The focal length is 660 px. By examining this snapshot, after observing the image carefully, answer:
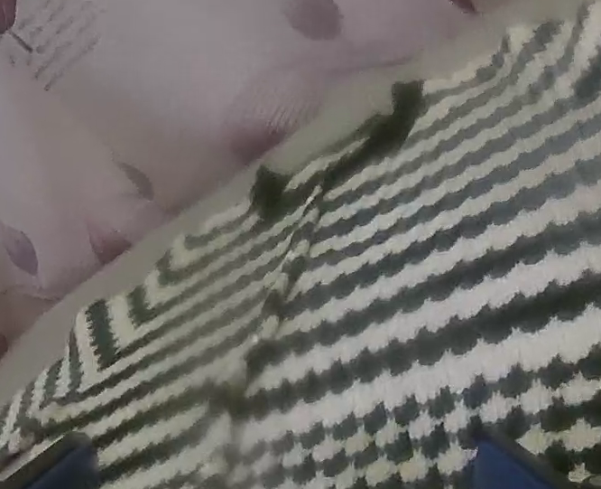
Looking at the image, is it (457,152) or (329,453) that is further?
(457,152)

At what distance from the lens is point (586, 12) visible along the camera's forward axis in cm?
43.1

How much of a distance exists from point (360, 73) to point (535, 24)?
25.3 centimetres

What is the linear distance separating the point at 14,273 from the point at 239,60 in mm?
476

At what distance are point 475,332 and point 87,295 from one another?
66.7 centimetres

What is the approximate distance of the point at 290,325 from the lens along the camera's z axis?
0.36 metres

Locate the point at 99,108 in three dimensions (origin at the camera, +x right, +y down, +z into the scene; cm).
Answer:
(-22.4, -15.3, 72.4)

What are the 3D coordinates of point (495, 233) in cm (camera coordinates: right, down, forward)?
(8.8, -0.5, 29.5)

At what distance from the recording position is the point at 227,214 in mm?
628

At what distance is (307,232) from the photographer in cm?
44.8

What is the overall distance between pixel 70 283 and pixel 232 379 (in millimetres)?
647

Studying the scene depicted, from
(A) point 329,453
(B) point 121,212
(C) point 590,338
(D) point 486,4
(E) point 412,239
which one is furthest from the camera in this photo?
(B) point 121,212

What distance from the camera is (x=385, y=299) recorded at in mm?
318

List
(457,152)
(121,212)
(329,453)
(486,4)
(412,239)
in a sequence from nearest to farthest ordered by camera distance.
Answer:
1. (329,453)
2. (412,239)
3. (457,152)
4. (486,4)
5. (121,212)

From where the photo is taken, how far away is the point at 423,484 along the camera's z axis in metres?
0.20

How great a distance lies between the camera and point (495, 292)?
260 millimetres

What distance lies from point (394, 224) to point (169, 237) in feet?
1.39

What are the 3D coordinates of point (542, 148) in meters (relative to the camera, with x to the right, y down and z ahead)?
(0.123, -0.050, 0.327)

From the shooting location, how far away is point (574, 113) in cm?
33.1

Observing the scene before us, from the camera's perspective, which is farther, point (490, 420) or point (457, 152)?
point (457, 152)

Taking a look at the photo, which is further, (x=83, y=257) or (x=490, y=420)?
(x=83, y=257)

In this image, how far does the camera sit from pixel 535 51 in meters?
0.43

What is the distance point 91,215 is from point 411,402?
685 mm
